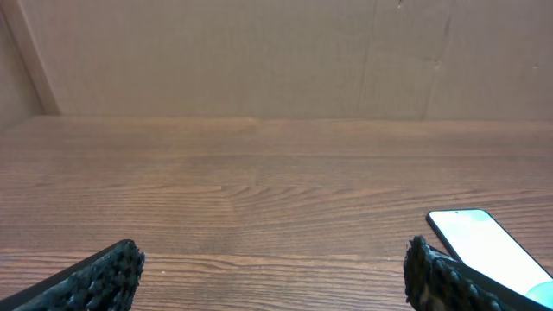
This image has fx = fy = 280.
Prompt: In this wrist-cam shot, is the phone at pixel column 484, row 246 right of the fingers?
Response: yes

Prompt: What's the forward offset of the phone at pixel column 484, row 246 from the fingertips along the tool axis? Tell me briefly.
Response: Estimated 15.5 cm.

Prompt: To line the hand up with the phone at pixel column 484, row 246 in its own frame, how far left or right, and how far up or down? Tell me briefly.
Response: It's 22.3 cm to the right and 14.7 cm down.

